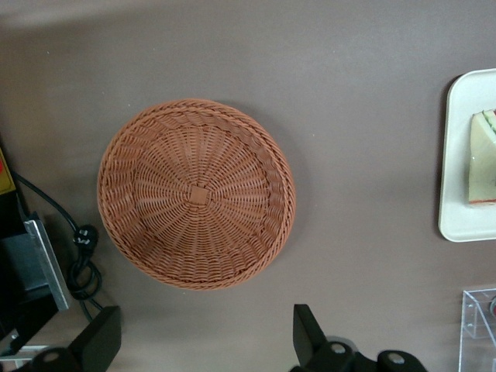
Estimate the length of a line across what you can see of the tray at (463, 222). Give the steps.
Physical size ≈ 26.4 cm
Edge pixels: (467, 74), (467, 241)
Apparent size = 241 − 74 = 167 px
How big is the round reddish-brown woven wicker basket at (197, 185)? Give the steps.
Physical size ≈ 29.0 cm
Edge pixels: (98, 194), (294, 194)
Apparent size = 294 − 98 = 196 px
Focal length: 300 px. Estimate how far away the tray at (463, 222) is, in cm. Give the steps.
Distance = focal length × physical size / apparent size = 300 × 26.4 / 167 = 47.4 cm
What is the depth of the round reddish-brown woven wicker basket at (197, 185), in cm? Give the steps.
Distance = focal length × physical size / apparent size = 300 × 29.0 / 196 = 44.4 cm
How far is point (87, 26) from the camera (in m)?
0.432
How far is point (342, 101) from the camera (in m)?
0.447
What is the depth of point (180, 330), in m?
0.567
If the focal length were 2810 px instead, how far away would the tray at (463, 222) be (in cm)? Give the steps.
Distance = focal length × physical size / apparent size = 2810 × 26.4 / 167 = 444.2 cm
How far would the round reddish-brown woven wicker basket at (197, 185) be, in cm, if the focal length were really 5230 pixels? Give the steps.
Distance = focal length × physical size / apparent size = 5230 × 29.0 / 196 = 773.8 cm
